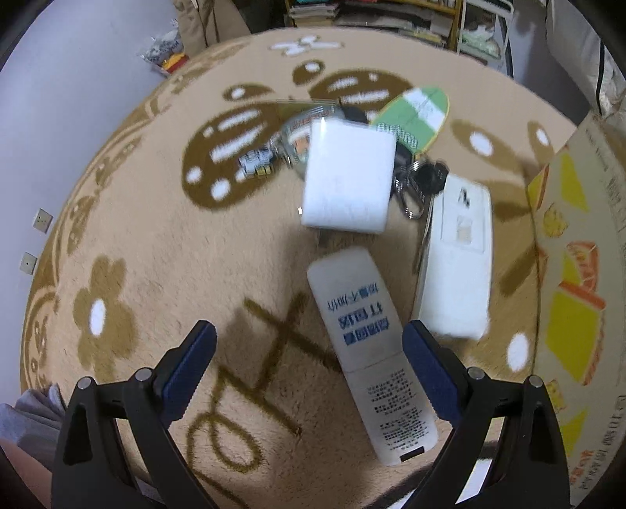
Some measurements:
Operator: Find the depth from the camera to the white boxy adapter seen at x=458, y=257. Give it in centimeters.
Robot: It's 13.0 cm away.
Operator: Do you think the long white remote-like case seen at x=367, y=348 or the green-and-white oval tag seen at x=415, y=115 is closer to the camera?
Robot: The long white remote-like case is closest.
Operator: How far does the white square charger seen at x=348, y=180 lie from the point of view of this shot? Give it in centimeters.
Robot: The camera is 13.0 cm from the white square charger seen at x=348, y=180.
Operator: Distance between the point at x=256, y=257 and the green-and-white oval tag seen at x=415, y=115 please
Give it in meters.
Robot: Somewhere around 0.180 m.
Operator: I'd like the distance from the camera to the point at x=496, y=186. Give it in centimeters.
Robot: I'd estimate 15.3 cm.
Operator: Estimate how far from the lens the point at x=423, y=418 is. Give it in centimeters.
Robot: Depth: 10.5 cm.
